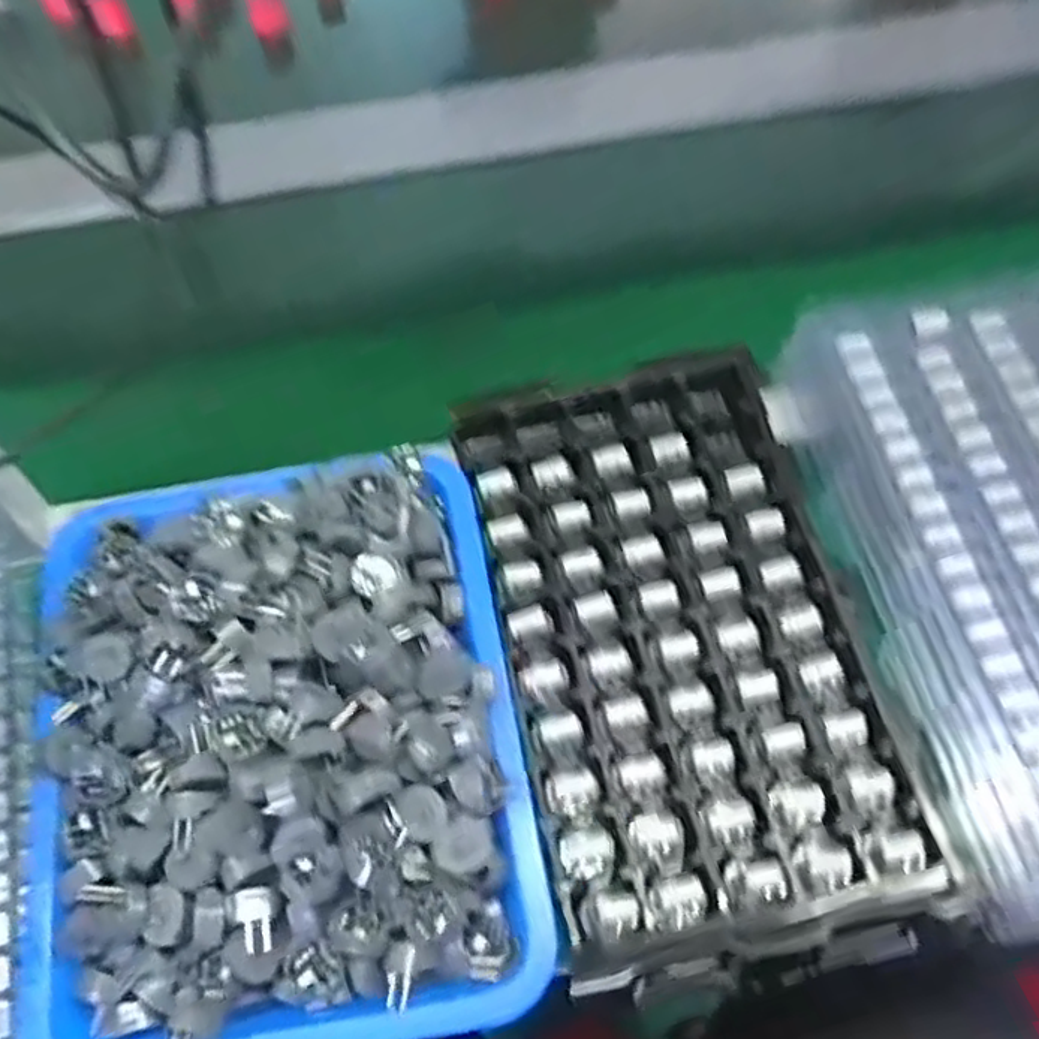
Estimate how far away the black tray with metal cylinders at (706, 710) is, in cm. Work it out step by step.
Edge pixels: (647, 363), (778, 982)
Physical span ≈ 36.1 cm
Span in pixels = √((778 - 647)² + (982 - 363)²) = 633 px
Focal length ≈ 890 px
Depth = focal length × physical span / span in pixels = 890 × 36.1 / 633 = 50.8 cm
